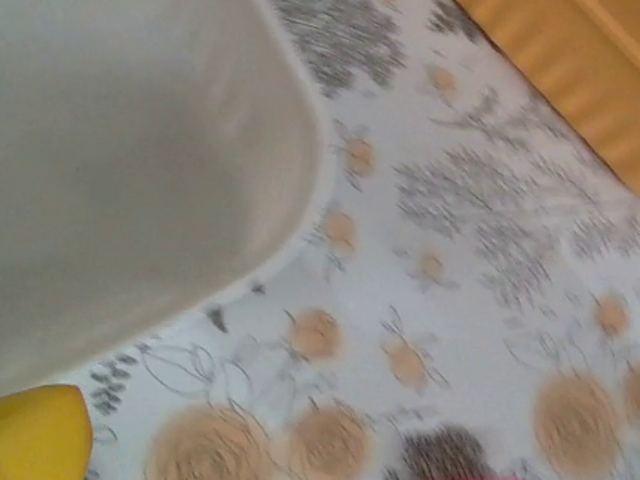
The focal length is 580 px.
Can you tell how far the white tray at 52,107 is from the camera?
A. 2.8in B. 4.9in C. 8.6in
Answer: C
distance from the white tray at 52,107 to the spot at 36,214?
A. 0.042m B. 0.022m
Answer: A
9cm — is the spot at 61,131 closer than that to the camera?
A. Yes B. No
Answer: B
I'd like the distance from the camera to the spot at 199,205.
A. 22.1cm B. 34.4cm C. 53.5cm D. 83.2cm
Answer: A
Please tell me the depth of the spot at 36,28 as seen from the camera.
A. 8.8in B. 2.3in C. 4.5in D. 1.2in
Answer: A
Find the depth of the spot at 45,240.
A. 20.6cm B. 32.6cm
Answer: A
